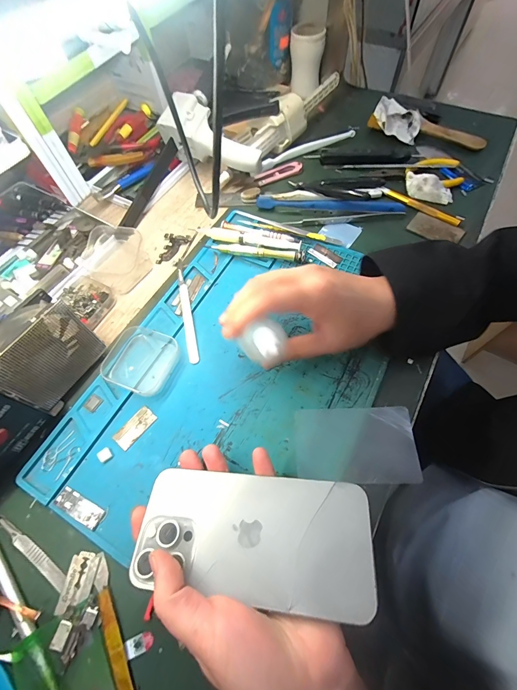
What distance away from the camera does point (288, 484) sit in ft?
0.737

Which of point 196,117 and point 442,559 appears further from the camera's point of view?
point 196,117

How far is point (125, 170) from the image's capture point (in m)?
0.466

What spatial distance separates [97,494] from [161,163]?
0.423 m

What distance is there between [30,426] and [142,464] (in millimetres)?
102

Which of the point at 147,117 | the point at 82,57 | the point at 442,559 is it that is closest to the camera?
the point at 442,559

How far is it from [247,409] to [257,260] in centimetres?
17.9

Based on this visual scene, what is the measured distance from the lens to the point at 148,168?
17.47 inches

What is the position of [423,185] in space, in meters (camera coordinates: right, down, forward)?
(0.213, -0.206, 0.397)

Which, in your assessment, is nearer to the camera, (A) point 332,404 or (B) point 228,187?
(A) point 332,404

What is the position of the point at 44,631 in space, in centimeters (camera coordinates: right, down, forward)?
(-15.1, 20.2, 21.8)

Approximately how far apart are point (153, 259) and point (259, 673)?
0.383 m

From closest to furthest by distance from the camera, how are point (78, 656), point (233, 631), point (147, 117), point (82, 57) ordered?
point (233, 631), point (78, 656), point (82, 57), point (147, 117)

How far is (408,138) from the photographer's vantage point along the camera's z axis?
44.9 centimetres

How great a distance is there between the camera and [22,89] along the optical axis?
330 millimetres

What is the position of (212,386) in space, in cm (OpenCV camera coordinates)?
(-4.5, 4.1, 30.1)

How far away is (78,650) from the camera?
21.3 cm

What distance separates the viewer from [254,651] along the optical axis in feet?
0.525

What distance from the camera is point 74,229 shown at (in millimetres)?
412

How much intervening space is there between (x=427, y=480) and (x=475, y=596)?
15.8 cm

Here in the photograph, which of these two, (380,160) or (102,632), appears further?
(380,160)

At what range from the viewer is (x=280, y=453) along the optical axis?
26.9cm

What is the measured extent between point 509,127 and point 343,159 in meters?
0.267
